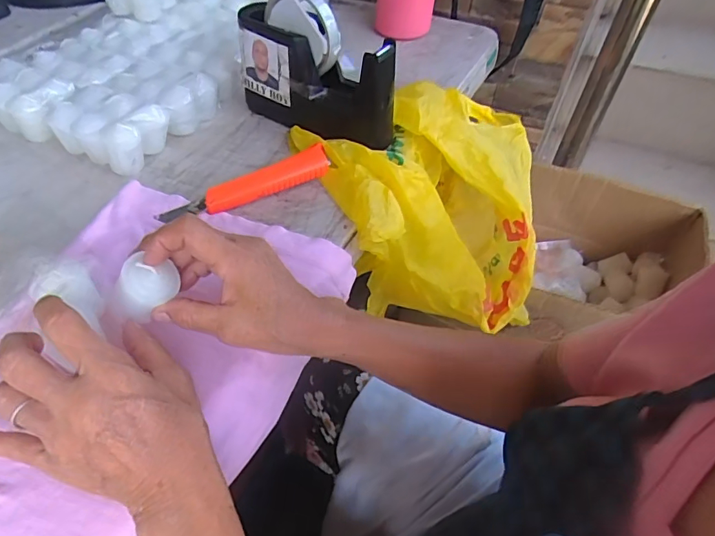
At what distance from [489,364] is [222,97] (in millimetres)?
428

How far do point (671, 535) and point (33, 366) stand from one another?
288 millimetres

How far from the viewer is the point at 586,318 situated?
0.615 meters

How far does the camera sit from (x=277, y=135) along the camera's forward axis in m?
0.508

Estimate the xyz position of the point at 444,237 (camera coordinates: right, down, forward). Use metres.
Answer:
(0.088, -0.032, 0.496)

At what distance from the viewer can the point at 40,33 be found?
713 mm

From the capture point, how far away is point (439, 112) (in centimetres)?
50.4

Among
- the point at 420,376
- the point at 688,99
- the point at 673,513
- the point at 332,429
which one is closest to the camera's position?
the point at 673,513

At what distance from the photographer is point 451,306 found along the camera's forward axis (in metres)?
0.532

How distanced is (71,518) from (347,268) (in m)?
0.260

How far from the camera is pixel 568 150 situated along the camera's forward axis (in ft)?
3.068

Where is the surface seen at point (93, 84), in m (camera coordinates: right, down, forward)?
(-0.300, -0.209, 0.504)

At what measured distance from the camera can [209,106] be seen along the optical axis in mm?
524

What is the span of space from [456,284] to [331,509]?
10.96 inches

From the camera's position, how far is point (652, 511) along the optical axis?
0.184m

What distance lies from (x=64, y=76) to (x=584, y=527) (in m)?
0.627

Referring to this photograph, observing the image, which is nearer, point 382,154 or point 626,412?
point 626,412

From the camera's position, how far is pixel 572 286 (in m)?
0.821

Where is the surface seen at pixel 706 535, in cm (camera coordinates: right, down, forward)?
(11.3, 8.7, 16.5)

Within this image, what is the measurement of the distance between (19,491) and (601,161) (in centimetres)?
134.1

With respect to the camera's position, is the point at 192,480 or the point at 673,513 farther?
the point at 192,480

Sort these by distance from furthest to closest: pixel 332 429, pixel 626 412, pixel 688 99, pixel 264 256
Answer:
pixel 688 99
pixel 332 429
pixel 264 256
pixel 626 412

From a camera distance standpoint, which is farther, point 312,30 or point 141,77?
point 141,77
